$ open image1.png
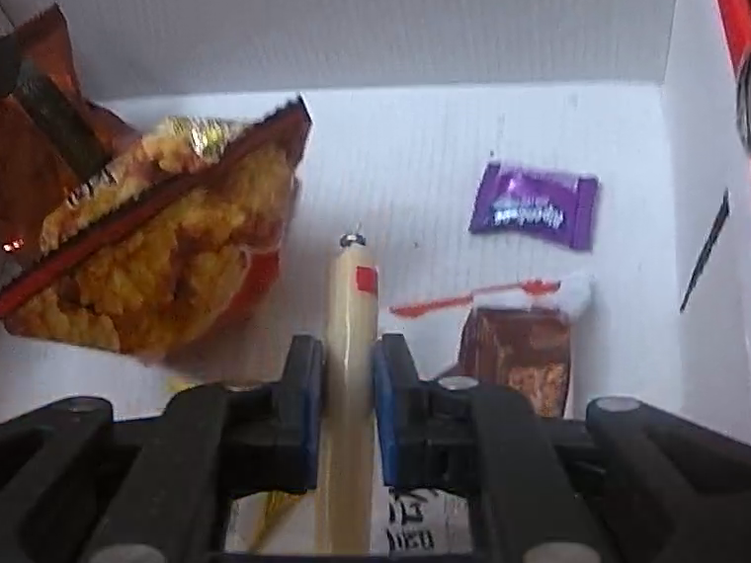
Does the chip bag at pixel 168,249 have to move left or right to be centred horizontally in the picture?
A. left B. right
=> B. right
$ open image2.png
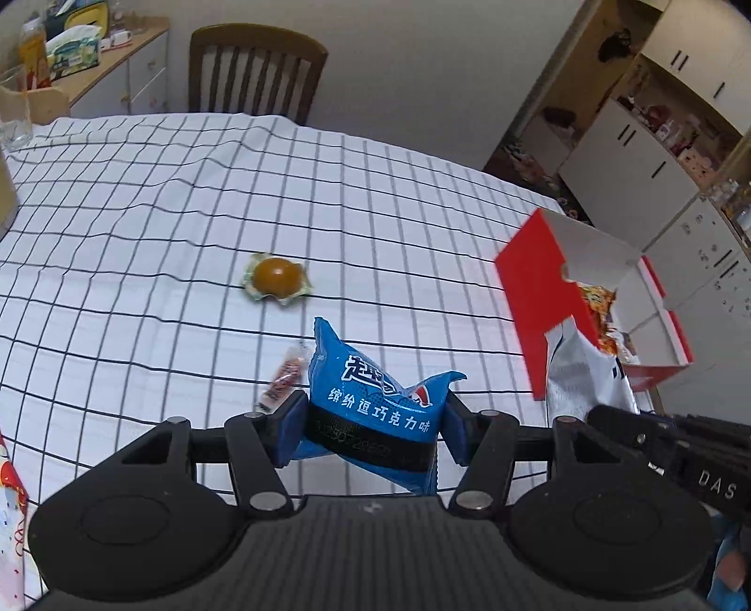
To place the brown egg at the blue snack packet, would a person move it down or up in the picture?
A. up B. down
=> B. down
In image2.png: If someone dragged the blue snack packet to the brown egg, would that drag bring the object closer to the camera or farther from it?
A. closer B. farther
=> B. farther
